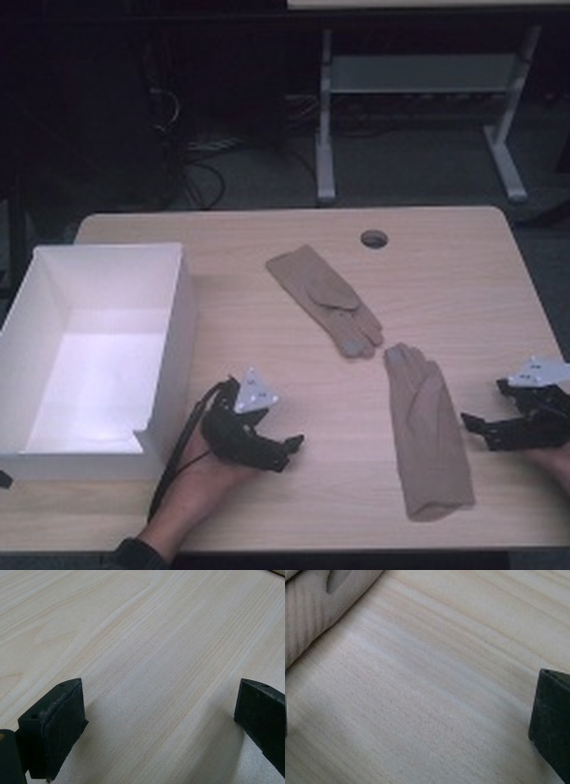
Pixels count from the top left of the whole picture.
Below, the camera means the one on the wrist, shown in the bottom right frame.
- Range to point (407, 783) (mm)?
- 101 mm
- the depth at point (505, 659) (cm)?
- 12.4 cm
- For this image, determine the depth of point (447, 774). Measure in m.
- 0.103 m
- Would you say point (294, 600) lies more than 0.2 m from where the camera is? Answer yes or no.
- no
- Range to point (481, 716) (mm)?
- 113 mm
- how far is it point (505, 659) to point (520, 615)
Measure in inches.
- 0.9 in
